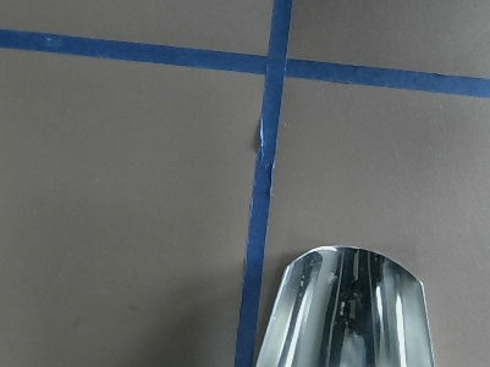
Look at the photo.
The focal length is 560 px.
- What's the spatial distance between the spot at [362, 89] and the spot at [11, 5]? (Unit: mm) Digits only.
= 194
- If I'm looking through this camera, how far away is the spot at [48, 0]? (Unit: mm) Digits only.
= 318
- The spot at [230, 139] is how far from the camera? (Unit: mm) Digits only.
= 308
